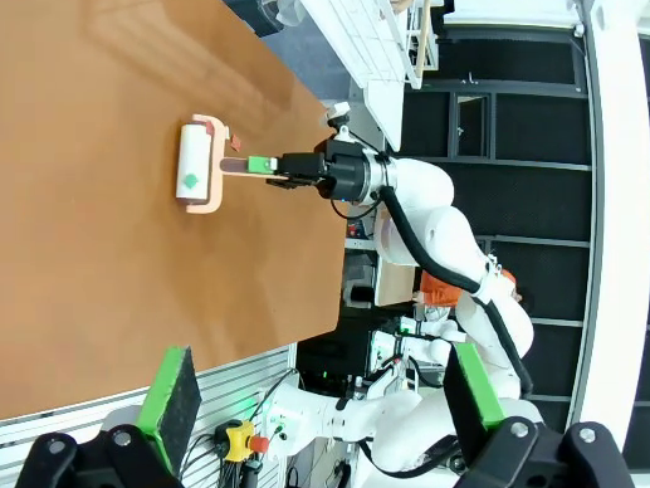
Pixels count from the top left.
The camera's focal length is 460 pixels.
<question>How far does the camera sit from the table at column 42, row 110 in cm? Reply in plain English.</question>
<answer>Roughly 36.9 centimetres from the viewpoint.</answer>
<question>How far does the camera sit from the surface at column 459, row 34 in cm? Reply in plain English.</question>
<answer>Roughly 338.8 centimetres from the viewpoint.</answer>
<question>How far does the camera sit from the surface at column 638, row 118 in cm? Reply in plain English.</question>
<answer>Roughly 281.7 centimetres from the viewpoint.</answer>
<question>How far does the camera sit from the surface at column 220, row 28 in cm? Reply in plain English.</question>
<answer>Roughly 65.1 centimetres from the viewpoint.</answer>
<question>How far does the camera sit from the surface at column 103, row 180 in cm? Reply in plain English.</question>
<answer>Roughly 46.3 centimetres from the viewpoint.</answer>
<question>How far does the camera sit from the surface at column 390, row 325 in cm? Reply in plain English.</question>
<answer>Roughly 167.6 centimetres from the viewpoint.</answer>
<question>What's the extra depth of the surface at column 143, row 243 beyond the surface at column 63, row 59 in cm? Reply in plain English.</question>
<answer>Roughly 15.6 centimetres.</answer>
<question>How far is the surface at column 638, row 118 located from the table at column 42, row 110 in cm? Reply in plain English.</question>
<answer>Looks like 371.4 centimetres.</answer>
